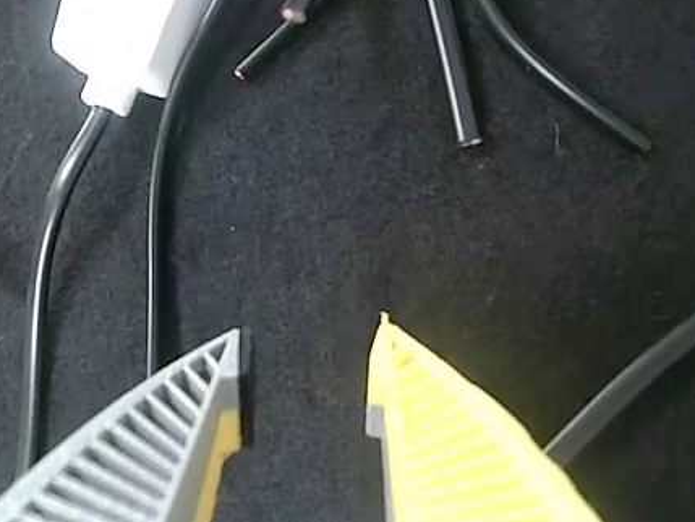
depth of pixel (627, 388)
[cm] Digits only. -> 13.6
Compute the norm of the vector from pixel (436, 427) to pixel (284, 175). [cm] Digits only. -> 7.5
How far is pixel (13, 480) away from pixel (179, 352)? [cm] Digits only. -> 5.0
